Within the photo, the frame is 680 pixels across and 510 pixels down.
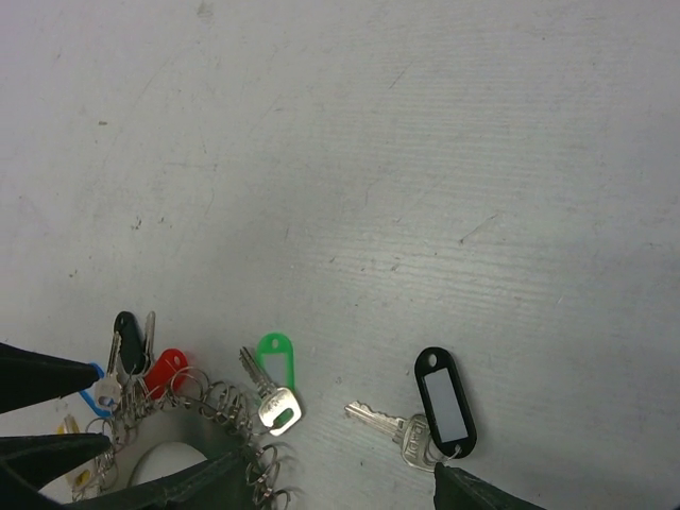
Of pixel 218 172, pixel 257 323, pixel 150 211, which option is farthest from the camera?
pixel 150 211

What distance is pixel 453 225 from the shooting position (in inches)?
7.57

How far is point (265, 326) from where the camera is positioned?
23.5 centimetres

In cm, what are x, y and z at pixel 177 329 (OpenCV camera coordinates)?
(-10.2, 4.9, 26.5)

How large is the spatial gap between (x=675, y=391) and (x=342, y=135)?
0.592 feet

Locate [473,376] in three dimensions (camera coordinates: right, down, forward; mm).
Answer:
(59, 54, 182)

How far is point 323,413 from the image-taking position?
0.213 meters

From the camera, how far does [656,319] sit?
0.155 metres

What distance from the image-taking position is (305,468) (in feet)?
0.707

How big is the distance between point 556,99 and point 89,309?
0.326m

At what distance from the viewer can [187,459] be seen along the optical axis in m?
0.251

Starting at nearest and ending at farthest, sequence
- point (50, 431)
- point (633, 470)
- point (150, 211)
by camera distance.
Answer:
1. point (633, 470)
2. point (150, 211)
3. point (50, 431)

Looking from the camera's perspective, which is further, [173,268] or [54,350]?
[54,350]

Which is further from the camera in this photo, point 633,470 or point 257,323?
point 257,323

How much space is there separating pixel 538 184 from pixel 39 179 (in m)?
0.389

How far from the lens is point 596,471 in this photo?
15.9 cm

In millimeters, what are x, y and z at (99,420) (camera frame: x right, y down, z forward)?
(-166, 116, 288)

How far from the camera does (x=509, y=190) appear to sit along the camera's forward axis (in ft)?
0.599

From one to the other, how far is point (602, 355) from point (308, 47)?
8.40 inches

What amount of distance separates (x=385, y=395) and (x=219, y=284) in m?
0.119

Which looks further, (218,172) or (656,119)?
(218,172)

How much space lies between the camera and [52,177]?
13.69 inches

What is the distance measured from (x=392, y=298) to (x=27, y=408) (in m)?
0.321
